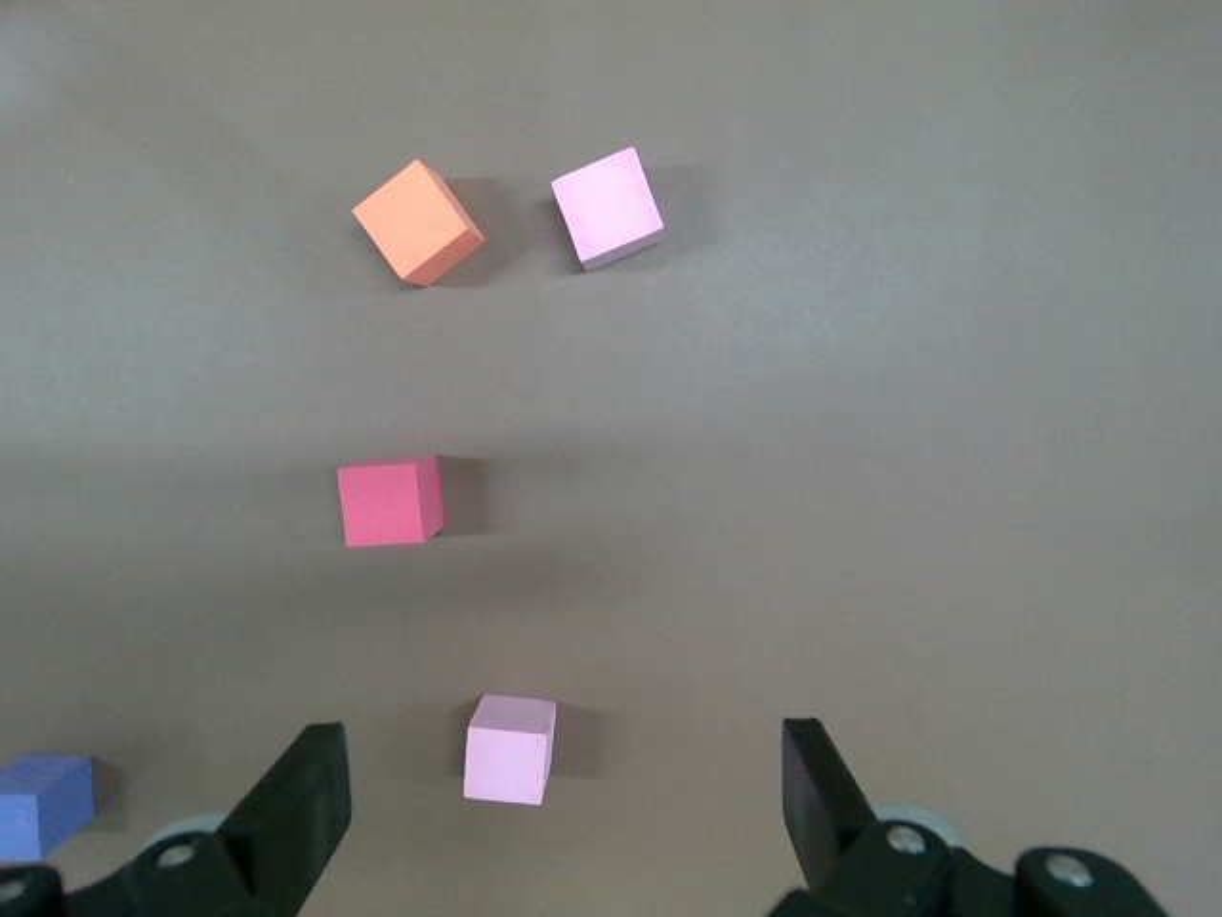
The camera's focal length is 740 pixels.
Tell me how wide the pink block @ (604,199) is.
0.062 metres
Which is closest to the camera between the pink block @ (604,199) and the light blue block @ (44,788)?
the pink block
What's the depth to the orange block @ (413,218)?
0.517 metres
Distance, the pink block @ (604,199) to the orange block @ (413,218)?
0.135 metres
